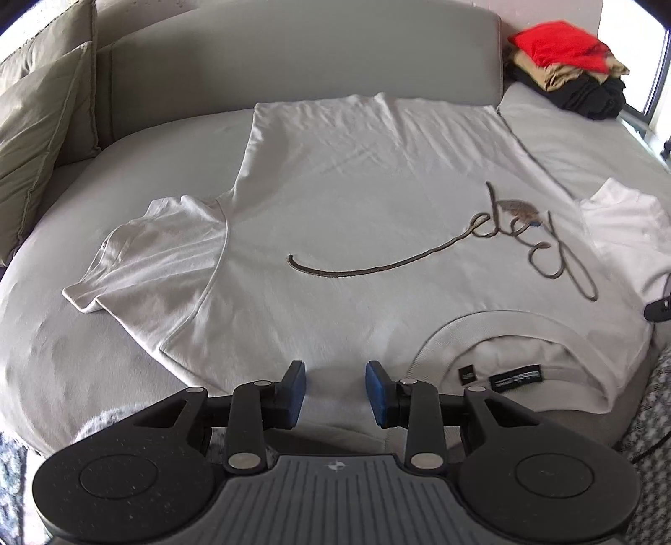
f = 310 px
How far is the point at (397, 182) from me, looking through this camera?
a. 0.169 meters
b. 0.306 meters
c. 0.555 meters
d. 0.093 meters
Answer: b
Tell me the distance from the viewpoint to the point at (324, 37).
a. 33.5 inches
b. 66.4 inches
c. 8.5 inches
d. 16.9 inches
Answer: d
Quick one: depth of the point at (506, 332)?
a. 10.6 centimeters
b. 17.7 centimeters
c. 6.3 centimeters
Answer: b
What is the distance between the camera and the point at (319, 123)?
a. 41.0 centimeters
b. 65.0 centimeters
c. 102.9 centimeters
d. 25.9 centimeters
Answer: a
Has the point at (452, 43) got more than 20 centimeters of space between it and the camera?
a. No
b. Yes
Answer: b
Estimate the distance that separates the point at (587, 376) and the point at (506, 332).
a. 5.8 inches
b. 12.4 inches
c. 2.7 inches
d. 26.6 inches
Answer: c
